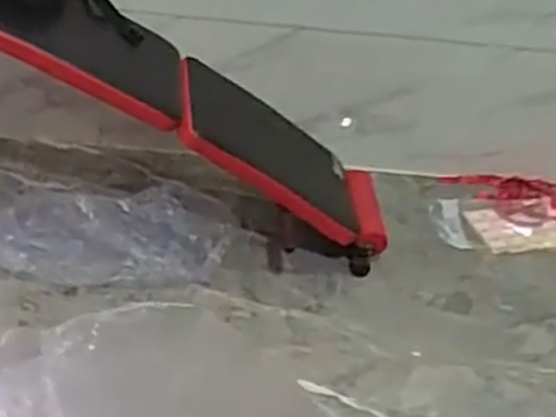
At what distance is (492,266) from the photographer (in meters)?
1.872

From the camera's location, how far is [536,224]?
2015mm

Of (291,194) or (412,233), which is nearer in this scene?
(291,194)

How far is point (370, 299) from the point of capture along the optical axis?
1791 mm

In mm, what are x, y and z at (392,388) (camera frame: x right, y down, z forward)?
(220, 359, 1663)

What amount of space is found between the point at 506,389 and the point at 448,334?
153 mm

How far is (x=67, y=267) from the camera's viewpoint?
169.6 cm

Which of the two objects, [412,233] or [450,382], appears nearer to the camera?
[450,382]

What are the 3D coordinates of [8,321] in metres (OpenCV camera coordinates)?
(-0.529, 0.222, 1.528)

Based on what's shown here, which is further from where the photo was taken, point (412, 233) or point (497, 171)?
point (497, 171)

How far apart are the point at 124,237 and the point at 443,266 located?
2.275ft

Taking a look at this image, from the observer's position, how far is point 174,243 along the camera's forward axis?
178.0cm

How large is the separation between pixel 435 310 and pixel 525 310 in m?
0.179

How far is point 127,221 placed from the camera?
1815 mm

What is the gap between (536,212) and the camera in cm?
201.8

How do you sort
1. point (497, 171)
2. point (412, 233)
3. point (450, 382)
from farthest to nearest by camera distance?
point (497, 171)
point (412, 233)
point (450, 382)

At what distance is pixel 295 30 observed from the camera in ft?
6.131

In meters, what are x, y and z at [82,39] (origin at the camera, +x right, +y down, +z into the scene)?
(-0.378, -0.328, 1.564)

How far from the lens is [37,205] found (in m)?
1.808

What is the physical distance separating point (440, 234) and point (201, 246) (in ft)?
1.730

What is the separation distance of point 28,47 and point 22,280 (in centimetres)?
49.5

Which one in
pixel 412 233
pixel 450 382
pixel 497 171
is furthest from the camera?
pixel 497 171

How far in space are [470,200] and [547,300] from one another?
27.9 centimetres
